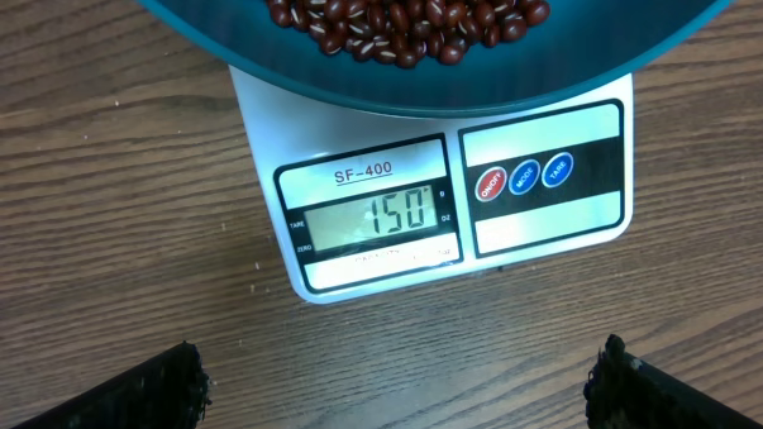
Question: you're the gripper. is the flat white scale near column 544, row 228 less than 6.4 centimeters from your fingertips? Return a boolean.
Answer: False

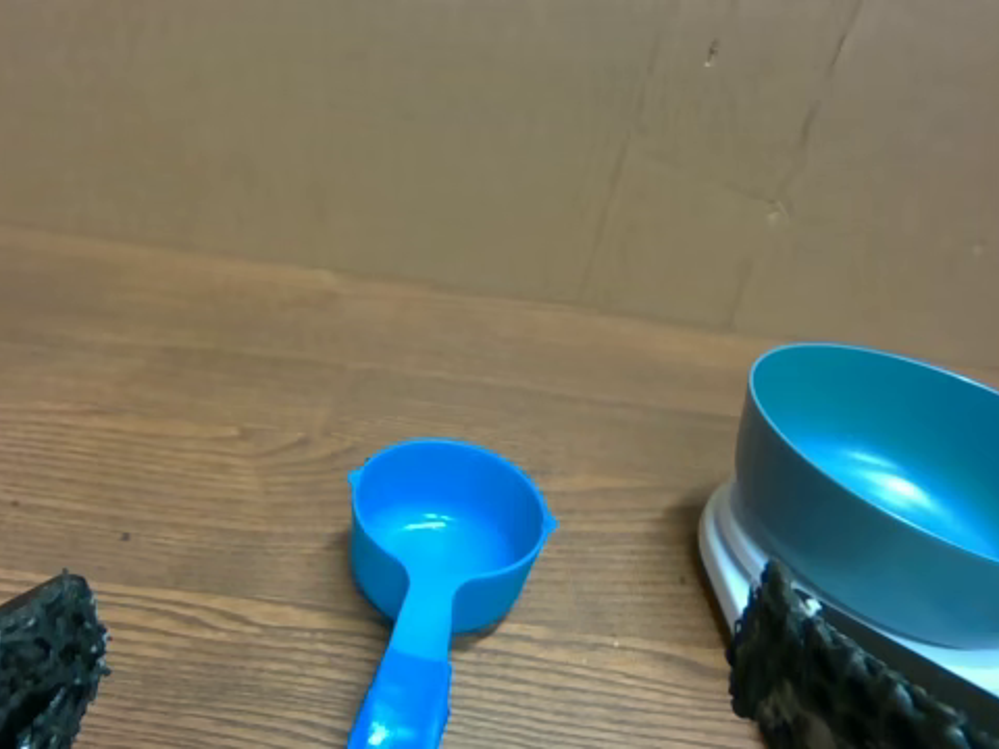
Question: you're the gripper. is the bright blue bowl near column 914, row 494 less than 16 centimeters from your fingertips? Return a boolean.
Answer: False

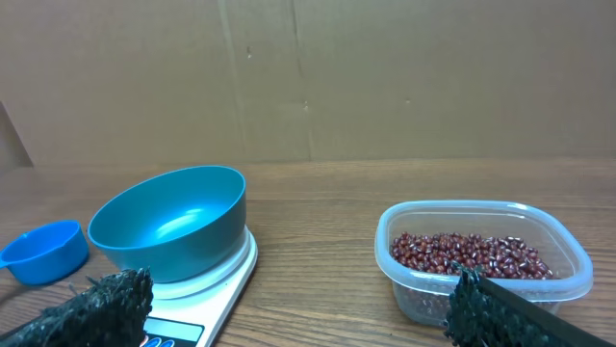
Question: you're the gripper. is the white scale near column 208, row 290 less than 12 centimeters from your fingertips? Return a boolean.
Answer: False

